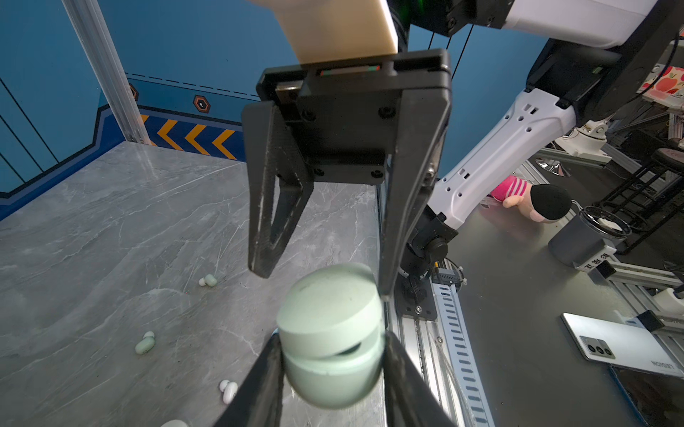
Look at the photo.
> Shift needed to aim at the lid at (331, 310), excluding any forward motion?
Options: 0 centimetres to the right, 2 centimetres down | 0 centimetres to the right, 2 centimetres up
0 centimetres to the right, 2 centimetres up
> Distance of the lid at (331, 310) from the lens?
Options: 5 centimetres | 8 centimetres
8 centimetres
